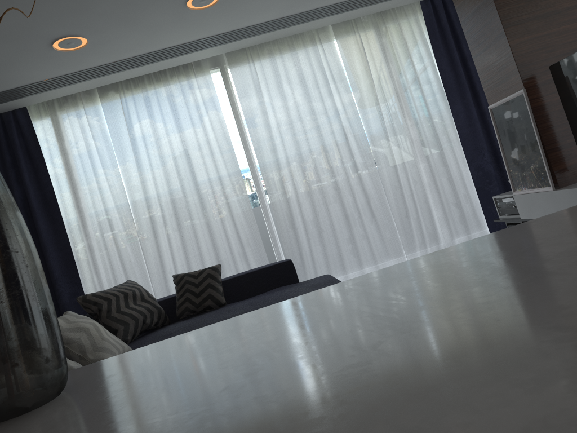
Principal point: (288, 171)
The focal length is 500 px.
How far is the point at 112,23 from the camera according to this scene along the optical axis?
142 inches

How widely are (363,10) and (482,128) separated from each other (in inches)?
67.2

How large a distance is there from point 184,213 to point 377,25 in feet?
8.85

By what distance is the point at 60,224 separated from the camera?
463cm

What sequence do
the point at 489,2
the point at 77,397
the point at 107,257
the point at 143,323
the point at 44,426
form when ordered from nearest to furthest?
the point at 44,426
the point at 77,397
the point at 489,2
the point at 143,323
the point at 107,257

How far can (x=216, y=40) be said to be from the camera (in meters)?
4.49

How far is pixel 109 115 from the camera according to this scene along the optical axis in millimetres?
4834

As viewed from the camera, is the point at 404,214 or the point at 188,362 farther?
the point at 404,214

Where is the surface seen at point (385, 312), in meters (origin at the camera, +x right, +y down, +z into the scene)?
(0.09, 0.12, 0.44)

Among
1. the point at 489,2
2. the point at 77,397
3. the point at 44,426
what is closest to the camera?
the point at 44,426

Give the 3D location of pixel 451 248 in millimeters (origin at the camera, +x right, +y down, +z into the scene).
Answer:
(218, 103, 665)

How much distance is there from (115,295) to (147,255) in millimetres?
1016

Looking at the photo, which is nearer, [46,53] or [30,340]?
[46,53]

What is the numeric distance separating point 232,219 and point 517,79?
273 centimetres

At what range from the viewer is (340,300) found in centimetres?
55

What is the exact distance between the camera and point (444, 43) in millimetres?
5134

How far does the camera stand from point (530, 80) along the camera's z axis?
11.0 feet

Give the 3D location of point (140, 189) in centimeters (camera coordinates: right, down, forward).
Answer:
(-144, 17, 482)

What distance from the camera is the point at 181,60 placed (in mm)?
4708

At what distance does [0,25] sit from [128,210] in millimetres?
2058

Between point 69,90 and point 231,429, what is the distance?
191 inches

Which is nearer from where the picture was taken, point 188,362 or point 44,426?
point 44,426

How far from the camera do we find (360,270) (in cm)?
479
